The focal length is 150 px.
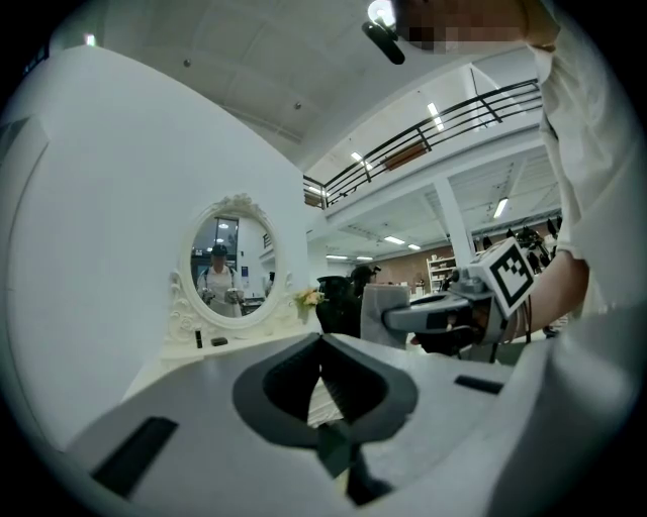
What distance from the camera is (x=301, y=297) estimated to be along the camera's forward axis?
90.5 cm

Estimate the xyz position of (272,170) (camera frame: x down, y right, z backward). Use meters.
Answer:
(-0.651, -0.378, -1.012)

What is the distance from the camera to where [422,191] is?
218.5cm

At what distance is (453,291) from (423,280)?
22.504 feet

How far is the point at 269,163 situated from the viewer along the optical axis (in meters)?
1.01

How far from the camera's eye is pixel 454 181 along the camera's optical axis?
5.993 ft

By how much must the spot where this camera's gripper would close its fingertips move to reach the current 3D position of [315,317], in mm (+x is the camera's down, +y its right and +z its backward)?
(327, -54, -806)

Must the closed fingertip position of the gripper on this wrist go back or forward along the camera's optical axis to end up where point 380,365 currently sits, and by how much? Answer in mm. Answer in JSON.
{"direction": "back", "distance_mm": 47}

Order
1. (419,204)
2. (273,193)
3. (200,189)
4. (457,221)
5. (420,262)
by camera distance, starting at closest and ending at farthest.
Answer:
(200,189)
(273,193)
(457,221)
(419,204)
(420,262)

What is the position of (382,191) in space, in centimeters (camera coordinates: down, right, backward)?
(-123.0, 110.4, -259.3)

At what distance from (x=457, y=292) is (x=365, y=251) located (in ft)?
18.49

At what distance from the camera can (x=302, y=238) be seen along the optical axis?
106.0 cm

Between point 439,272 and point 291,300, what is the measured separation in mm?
6902

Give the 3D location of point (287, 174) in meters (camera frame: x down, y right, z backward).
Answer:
(-0.667, -0.284, -1.112)

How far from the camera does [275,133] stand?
3.90m

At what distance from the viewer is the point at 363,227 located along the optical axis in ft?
14.10

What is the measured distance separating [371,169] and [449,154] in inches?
62.46

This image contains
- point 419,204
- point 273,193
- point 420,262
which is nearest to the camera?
point 273,193

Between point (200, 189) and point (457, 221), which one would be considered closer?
point (200, 189)

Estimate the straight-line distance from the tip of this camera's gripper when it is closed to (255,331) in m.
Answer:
0.75

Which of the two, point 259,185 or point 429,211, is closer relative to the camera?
point 259,185

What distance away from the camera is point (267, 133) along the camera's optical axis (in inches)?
152.62

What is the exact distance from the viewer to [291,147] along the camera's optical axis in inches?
174.49

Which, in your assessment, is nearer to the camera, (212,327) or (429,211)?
(212,327)

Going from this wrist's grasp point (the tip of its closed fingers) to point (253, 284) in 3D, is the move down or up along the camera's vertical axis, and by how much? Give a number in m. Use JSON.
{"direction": "down", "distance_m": 0.096}

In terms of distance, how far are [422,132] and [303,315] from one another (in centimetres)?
354.3

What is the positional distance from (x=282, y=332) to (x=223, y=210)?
2.418 ft
